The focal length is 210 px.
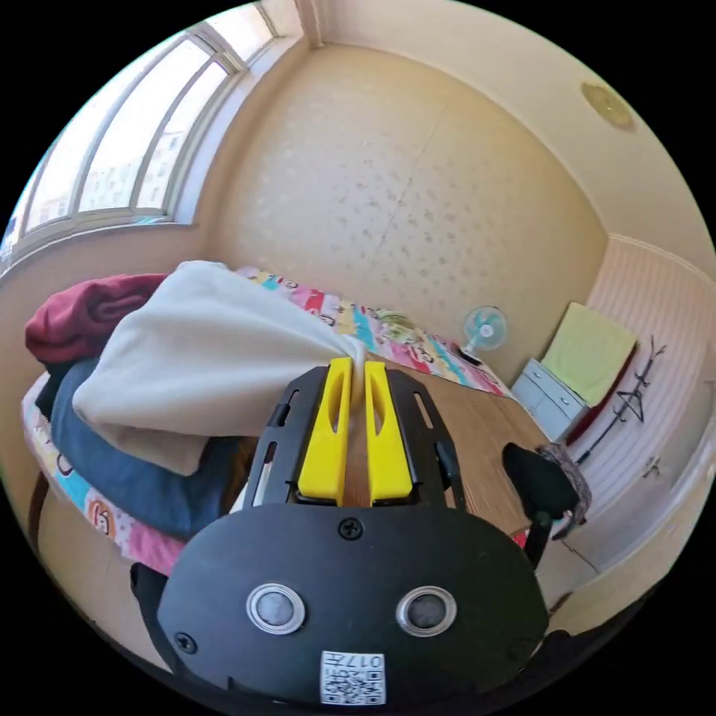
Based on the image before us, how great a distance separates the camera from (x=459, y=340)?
2091 mm

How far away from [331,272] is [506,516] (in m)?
1.926

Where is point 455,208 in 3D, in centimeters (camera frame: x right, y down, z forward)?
(84.2, -138.9, 145.2)

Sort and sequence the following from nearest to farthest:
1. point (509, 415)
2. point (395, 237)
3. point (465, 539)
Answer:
point (465, 539) → point (509, 415) → point (395, 237)

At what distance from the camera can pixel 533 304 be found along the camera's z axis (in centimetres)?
190.1

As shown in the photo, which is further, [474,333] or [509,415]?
[474,333]

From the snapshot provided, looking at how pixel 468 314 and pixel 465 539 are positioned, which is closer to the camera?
pixel 465 539

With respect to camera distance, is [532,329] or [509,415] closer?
[509,415]

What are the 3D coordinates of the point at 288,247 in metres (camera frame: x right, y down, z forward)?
(-0.615, -0.992, 1.568)

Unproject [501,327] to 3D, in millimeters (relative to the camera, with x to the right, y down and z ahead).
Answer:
(1261, -332, 1621)

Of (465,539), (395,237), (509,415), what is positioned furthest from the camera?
(395,237)

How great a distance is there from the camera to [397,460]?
2.75 inches

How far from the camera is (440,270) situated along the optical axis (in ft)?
5.711

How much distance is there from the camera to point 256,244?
59.70 inches

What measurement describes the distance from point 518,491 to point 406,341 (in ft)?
3.899

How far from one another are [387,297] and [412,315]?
1.000 feet

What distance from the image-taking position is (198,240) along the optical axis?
1303mm

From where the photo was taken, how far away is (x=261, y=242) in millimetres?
1514

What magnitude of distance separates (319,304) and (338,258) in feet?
1.696

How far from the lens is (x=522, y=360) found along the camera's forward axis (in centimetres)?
226.1

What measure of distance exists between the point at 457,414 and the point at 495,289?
1.641 meters

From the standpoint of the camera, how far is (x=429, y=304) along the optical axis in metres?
1.903

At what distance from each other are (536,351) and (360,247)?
100.02 inches
